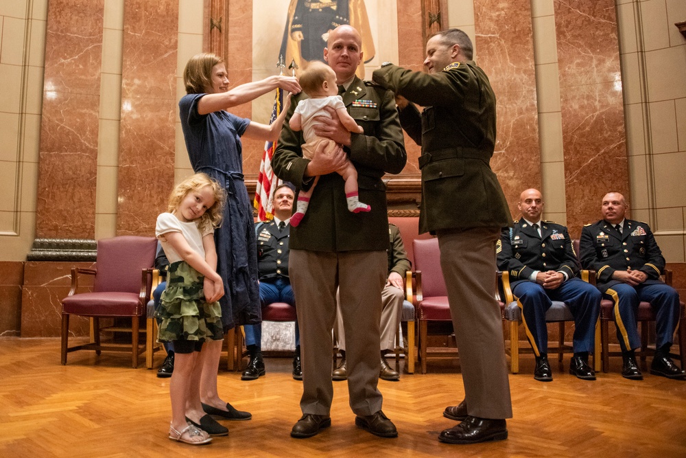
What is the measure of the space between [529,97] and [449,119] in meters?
3.55

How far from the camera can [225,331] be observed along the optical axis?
257 centimetres

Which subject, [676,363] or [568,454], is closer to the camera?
[568,454]

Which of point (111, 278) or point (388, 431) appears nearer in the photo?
point (388, 431)

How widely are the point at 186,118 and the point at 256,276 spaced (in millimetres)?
796

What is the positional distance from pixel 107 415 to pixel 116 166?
3.59 m

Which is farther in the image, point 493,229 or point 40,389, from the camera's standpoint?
point 40,389

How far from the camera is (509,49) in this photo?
5703mm

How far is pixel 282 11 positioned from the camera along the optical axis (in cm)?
588

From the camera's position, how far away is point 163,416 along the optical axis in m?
2.71

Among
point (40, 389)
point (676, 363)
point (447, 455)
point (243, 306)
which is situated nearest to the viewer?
point (447, 455)

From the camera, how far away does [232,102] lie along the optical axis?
2471 mm

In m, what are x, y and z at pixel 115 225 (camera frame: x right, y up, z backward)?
(-2.28, 0.03, -5.70)

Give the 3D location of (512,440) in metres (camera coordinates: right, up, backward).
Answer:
(0.68, -0.86, -2.30)

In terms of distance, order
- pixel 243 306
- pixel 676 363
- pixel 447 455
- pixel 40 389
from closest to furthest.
pixel 447 455 < pixel 243 306 < pixel 40 389 < pixel 676 363

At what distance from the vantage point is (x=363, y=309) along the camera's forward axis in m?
2.38

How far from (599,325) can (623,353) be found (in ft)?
0.84

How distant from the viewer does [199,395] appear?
253cm

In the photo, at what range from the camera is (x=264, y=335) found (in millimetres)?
4988

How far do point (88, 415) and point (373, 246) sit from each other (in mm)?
1598

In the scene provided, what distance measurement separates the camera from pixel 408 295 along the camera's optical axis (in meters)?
4.19

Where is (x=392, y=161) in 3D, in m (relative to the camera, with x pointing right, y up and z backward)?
(0.21, 0.29, -2.46)

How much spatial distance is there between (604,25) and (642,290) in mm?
2828
